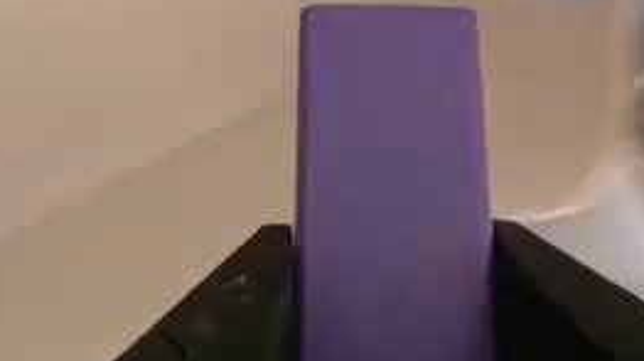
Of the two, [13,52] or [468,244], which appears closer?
[468,244]

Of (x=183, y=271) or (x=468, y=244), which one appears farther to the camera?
(x=183, y=271)

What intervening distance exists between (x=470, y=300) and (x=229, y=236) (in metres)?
0.110

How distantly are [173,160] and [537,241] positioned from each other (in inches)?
5.40

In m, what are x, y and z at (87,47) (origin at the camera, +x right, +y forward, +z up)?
(-0.058, 0.195, 0.033)

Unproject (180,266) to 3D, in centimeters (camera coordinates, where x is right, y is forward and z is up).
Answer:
(-3.3, 18.9, -2.0)

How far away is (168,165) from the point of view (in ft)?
0.704

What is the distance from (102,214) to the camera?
0.654 feet

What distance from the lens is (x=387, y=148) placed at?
96mm

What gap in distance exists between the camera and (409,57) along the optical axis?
0.099 meters

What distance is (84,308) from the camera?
0.594 feet

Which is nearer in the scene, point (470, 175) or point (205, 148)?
point (470, 175)

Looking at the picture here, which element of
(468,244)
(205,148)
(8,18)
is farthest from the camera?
(205,148)

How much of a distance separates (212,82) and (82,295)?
2.70 inches

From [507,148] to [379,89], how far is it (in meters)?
0.102

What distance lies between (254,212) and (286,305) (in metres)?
0.115

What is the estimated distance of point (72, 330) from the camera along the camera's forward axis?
0.178 meters

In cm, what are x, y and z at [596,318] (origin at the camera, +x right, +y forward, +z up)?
(2.5, 7.5, -1.3)

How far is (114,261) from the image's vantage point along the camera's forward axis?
0.619ft

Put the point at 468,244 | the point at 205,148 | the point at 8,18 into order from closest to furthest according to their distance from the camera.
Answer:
the point at 468,244, the point at 8,18, the point at 205,148

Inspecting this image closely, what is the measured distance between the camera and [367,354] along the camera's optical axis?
0.090 metres

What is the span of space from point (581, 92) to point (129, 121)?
0.378ft

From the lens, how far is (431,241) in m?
0.093
